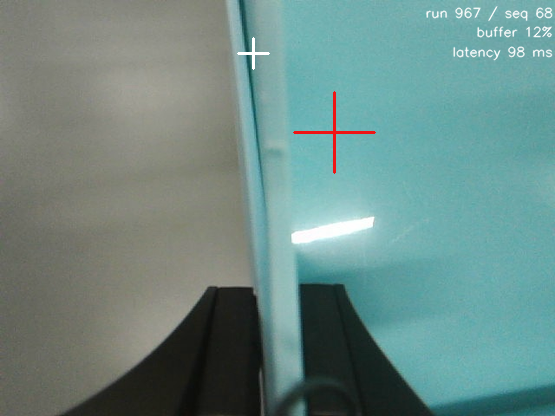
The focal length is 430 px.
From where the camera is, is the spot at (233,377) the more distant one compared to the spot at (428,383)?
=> No.
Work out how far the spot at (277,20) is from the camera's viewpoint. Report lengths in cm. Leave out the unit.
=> 16.7
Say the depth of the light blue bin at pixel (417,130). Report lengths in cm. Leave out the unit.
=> 17.6
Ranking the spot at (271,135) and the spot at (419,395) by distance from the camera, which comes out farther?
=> spot at (419,395)
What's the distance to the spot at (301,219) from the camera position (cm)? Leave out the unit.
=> 17.4
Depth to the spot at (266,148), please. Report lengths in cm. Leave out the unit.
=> 10.7
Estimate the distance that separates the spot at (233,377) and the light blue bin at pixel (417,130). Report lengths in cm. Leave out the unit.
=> 13.5
